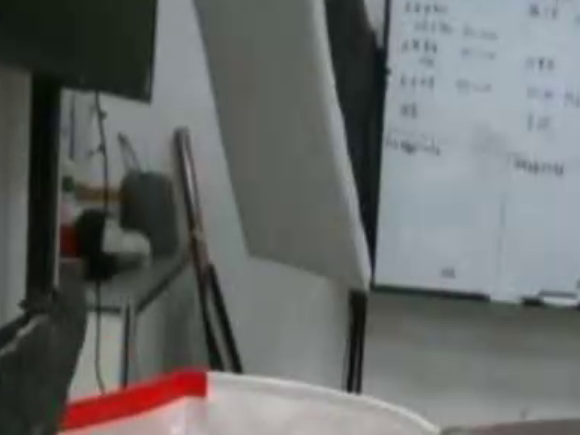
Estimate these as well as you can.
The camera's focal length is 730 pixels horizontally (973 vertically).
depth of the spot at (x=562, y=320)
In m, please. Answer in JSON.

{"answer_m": 2.91}

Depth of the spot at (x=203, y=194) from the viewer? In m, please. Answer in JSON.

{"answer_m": 2.96}

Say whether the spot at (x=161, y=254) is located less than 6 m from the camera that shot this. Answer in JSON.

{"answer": true}

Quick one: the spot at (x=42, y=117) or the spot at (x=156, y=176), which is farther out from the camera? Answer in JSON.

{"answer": "spot at (x=156, y=176)"}

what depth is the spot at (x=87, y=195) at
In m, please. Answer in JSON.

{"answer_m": 2.34}

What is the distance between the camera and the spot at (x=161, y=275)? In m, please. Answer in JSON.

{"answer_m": 2.34}

